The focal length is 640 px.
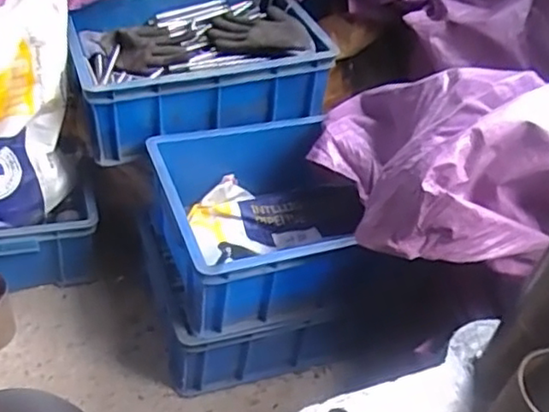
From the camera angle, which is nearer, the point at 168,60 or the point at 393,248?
the point at 393,248

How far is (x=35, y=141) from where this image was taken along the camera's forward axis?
3.106 feet

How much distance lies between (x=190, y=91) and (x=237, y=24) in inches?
7.57

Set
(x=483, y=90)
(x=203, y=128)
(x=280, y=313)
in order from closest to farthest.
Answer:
(x=483, y=90), (x=280, y=313), (x=203, y=128)

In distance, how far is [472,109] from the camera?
0.774 meters

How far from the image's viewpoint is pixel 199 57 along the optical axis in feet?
3.476

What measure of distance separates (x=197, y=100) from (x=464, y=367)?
58.4 centimetres

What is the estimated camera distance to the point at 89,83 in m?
0.906

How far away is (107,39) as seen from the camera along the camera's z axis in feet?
3.460

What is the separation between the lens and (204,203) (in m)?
1.033

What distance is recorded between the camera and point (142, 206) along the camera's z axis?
3.477 ft

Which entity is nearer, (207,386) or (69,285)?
(207,386)

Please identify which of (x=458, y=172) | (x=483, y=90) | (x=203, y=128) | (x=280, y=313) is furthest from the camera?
(x=203, y=128)

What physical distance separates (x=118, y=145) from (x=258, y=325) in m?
0.349

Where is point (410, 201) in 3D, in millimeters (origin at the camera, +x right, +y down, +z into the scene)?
(149, -4, 719)

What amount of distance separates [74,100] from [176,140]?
16.3 cm

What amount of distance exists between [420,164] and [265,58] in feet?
1.364

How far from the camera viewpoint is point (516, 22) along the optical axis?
1.039 m

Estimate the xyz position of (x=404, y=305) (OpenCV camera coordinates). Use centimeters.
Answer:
(18.5, 14.4, 92.7)

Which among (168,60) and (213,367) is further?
(168,60)

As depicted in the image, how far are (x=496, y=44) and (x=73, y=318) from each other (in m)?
0.822

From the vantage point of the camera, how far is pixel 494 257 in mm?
733

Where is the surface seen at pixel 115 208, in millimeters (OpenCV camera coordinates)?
(-272, 6, 1070)
